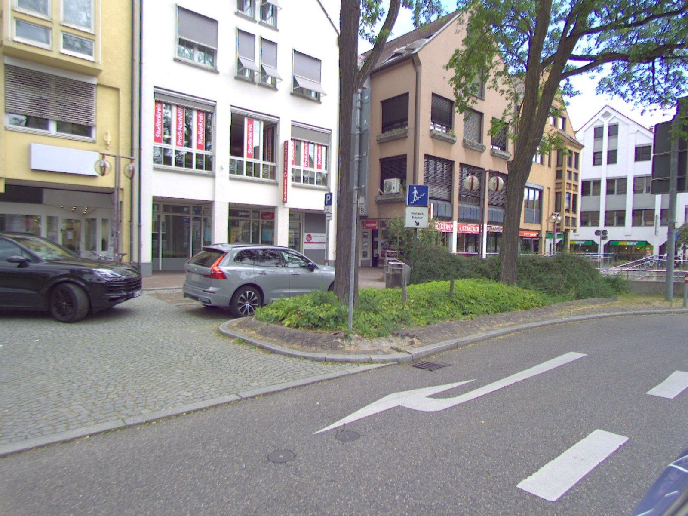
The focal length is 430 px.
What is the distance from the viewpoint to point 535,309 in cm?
969

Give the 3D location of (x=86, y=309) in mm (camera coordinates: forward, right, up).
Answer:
(8460, -5131, -988)

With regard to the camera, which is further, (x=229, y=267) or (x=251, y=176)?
(x=251, y=176)

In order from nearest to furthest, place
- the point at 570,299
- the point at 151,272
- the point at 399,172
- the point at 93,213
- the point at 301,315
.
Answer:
1. the point at 301,315
2. the point at 570,299
3. the point at 151,272
4. the point at 93,213
5. the point at 399,172

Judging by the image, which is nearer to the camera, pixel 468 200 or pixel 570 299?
pixel 570 299

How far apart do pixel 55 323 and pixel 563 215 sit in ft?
113

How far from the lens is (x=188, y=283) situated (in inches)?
398

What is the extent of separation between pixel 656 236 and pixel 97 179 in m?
50.1

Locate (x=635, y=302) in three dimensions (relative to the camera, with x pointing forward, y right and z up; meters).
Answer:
(12.61, 8.55, -1.24)

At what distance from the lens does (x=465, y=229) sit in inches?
1011

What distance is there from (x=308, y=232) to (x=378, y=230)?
564 centimetres

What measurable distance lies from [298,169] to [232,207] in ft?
16.6

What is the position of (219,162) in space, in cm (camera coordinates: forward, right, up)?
(1798, -526, 389)

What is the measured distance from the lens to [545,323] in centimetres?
894

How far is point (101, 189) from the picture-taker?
16562 mm

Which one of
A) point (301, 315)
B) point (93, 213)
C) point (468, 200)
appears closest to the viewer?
point (301, 315)

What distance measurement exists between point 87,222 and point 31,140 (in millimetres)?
5114

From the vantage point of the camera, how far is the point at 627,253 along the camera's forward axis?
51.3 m

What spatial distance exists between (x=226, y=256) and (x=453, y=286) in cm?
514

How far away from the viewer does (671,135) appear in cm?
1218

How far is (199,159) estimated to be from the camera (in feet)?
58.7

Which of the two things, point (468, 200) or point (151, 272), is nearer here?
point (151, 272)

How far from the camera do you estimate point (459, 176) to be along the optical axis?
25.2 meters
